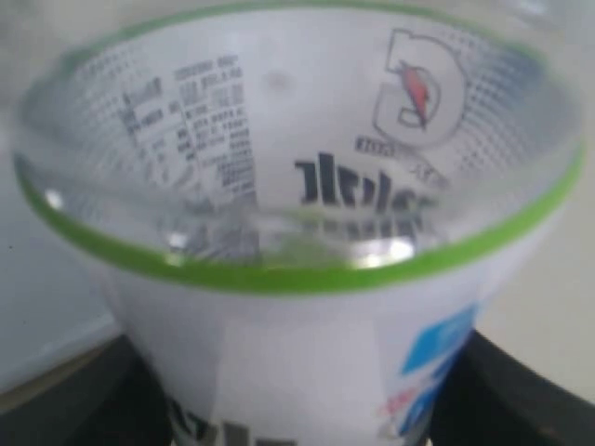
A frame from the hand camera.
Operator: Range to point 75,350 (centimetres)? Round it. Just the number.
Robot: 19
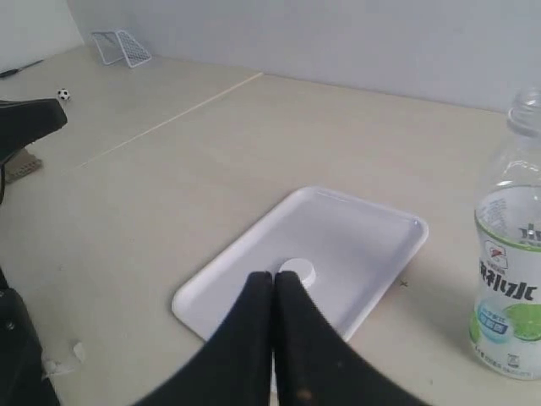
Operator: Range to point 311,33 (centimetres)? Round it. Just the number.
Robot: 90
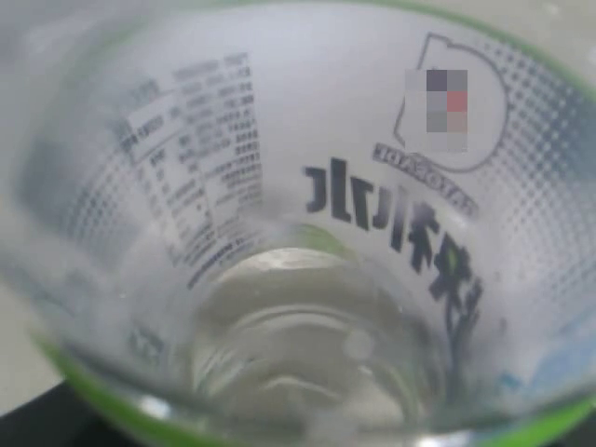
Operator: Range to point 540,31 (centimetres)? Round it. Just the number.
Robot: 33
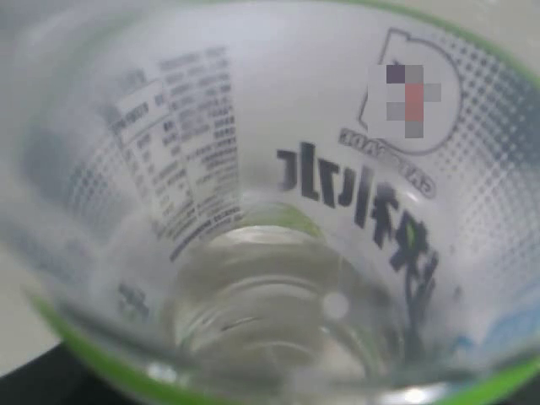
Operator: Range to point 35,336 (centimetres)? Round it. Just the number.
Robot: 17
